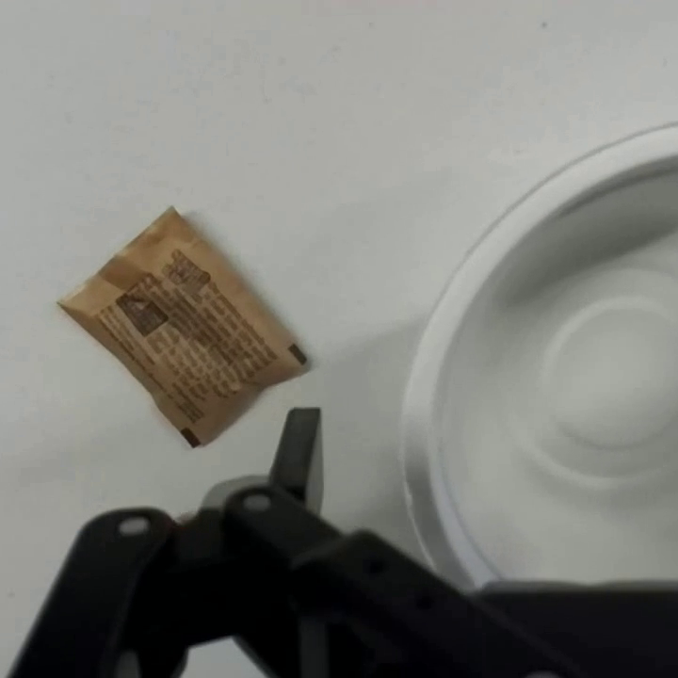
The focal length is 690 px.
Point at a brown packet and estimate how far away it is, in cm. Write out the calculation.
Pixel: (185, 330)
Endpoints: (118, 253), (251, 405)
Apparent span = √((251 - 118)² + (405 - 253)²) = 202 px
Actual span ≈ 6.1 cm
Distance from the camera = focal length · actual span / apparent span = 690 · 6.1 / 202 = 20.8 cm
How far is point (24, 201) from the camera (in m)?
0.202
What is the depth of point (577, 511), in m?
0.243
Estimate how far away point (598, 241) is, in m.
0.216
